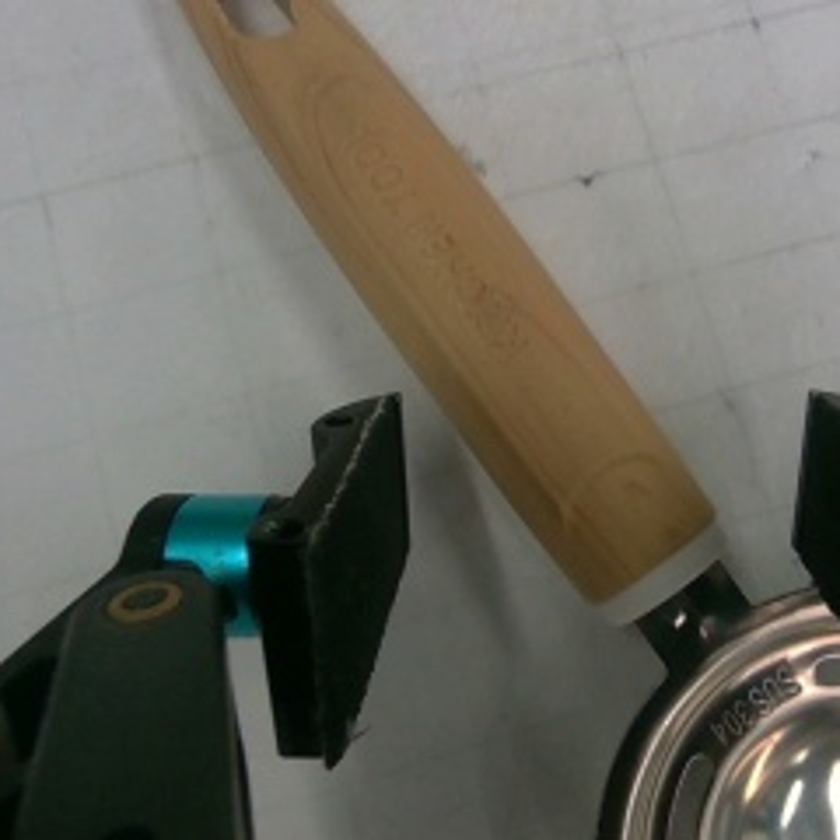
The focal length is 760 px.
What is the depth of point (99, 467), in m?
0.11
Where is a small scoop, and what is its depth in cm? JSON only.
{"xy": [607, 526], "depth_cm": 9.4}
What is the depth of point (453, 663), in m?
0.11
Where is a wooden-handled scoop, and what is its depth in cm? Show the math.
Pixel: (519, 351)
Endpoints: (382, 330), (516, 234)
Size in pixels = sqrt((516 - 382)^2 + (330 - 234)^2) = 165 px
Real size ≈ 2.2 cm
Distance = focal length * real size / size in pixels = 760 * 2.2 / 165 = 10.1 cm
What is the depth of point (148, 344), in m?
0.11
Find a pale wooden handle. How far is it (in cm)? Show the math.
Pixel: (460, 299)
Endpoints: (382, 330), (516, 234)
Size in pixels = sqrt((516 - 382)^2 + (330 - 234)^2) = 165 px
Real size ≈ 2.2 cm
Distance = focal length * real size / size in pixels = 760 * 2.2 / 165 = 10.1 cm
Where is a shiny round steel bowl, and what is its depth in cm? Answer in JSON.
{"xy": [813, 750], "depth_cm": 9.7}
